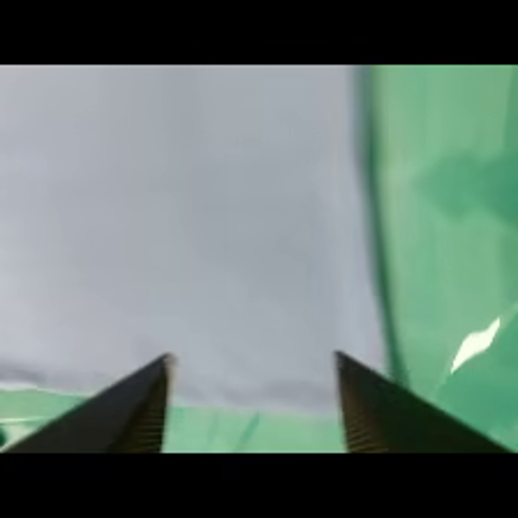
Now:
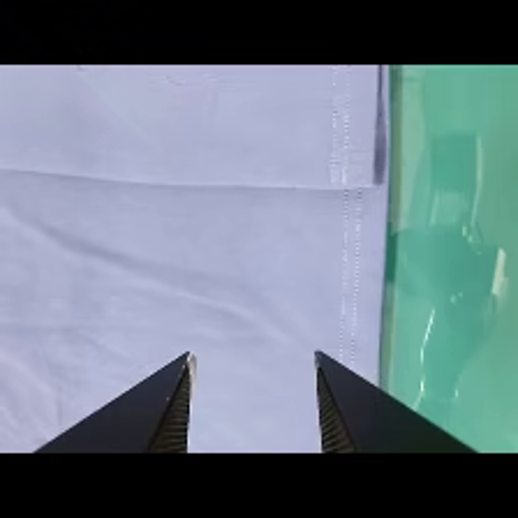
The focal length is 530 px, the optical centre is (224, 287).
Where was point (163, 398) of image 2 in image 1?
on the gripper
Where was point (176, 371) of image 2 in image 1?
on the gripper
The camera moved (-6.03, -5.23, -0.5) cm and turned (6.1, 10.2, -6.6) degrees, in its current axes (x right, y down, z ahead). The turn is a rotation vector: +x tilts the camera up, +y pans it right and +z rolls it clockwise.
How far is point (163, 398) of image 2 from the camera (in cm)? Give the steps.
In image 1: it moves with the camera, so can't triangulate
Depth ≈ 13.3 cm
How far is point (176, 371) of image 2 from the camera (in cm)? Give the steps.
In image 1: it moves with the camera, so can't triangulate
Depth ≈ 15.2 cm
